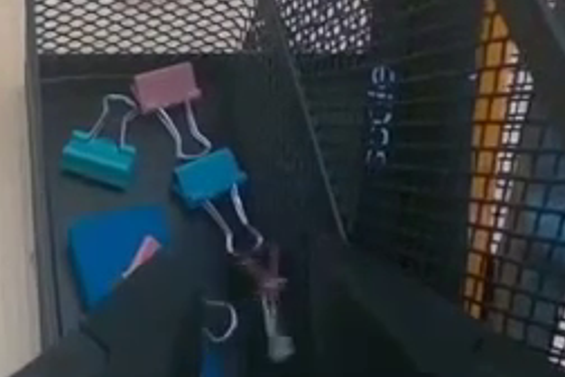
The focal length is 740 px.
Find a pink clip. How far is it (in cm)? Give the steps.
Position in the image: (167, 88)
Opposite edges: (134, 96), (193, 80)
Size in pixels = sqrt((193 - 134)^2 + (96 - 80)^2) = 61 px
True size: about 1.5 cm
Depth = focal length * true size / size in pixels = 740 * 1.5 / 61 = 18.2 cm
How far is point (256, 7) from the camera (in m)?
0.165
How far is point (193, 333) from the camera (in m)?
0.095
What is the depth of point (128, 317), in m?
0.078
